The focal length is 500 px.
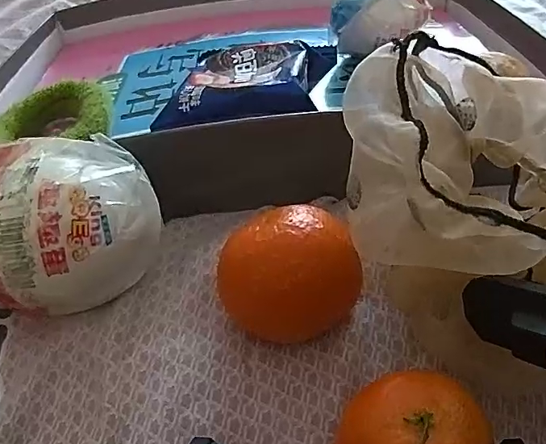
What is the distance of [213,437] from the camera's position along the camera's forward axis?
0.120 meters

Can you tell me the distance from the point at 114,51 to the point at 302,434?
0.949 feet

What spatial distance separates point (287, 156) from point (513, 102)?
7.7 cm

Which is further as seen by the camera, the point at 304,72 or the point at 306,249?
the point at 304,72

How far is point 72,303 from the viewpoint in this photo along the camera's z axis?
13.7cm

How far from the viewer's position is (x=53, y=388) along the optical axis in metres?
0.130

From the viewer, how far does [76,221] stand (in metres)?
0.127

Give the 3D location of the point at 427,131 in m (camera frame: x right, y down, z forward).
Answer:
(0.038, -0.024, 0.121)

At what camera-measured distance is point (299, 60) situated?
208mm

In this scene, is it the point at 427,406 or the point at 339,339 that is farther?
the point at 339,339

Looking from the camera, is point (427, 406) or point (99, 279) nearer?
point (427, 406)

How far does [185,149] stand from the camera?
0.167 meters

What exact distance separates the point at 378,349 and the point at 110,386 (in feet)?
0.254

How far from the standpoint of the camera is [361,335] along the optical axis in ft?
0.446

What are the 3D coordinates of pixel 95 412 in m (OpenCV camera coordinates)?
(-0.051, 0.050, 0.125)

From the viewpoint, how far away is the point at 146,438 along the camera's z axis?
0.120 meters

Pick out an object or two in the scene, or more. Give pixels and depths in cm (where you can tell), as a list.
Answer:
- cream mesh scrunchie (484,192)
- grey tray (242,172): 17.6 cm
- wrapped toy egg (52,228): 12.5 cm
- blue snack packet (242,75): 20.5 cm
